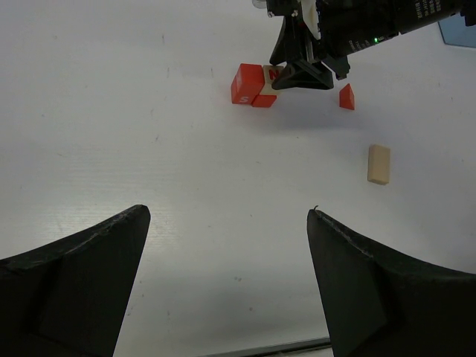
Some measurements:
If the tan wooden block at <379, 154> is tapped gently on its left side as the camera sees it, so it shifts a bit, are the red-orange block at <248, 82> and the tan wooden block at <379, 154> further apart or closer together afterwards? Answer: Further apart
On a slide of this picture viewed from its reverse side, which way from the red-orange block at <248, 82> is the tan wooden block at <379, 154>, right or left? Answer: Left
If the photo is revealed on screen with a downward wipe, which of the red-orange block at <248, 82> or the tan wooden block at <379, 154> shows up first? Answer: The red-orange block
